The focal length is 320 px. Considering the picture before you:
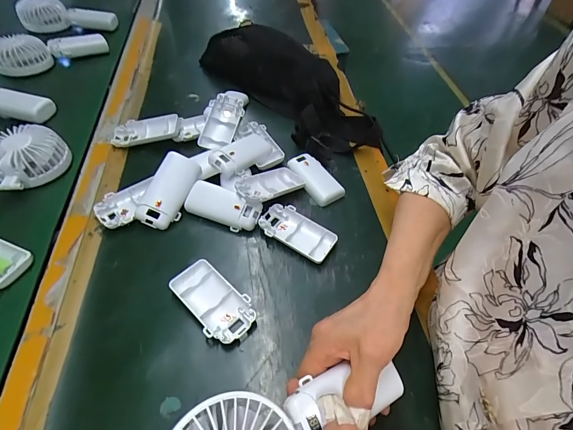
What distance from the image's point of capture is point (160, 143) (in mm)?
507

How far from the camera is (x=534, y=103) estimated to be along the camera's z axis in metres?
0.224

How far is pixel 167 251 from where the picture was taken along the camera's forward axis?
39.4 centimetres

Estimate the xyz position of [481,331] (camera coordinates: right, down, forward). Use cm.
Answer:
(15.2, 9.0, 23.5)

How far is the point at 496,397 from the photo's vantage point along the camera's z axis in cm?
21.1

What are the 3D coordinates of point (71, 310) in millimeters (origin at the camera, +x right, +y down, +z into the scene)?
(-210, 95, 340)

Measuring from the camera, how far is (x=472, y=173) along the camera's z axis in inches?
12.15

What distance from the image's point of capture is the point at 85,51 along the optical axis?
0.704 m

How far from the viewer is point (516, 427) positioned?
196 millimetres

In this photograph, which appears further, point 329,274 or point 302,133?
point 302,133

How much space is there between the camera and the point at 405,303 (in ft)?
0.815

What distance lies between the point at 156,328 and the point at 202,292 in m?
0.052

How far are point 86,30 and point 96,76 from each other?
19.3cm

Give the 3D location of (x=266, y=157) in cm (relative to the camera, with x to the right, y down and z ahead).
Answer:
(-2.8, -8.6, 48.4)

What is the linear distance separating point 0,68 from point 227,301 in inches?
25.61

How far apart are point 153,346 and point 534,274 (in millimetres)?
324

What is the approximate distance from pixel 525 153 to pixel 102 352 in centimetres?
38.7

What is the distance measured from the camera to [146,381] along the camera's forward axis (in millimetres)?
302

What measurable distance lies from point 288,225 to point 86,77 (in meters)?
0.591

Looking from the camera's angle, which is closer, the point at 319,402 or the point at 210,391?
the point at 319,402

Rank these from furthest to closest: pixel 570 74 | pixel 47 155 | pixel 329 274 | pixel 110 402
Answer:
pixel 47 155 → pixel 329 274 → pixel 110 402 → pixel 570 74

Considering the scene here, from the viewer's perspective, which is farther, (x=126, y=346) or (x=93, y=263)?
(x=93, y=263)

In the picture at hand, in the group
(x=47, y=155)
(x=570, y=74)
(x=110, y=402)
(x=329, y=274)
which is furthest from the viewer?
(x=47, y=155)
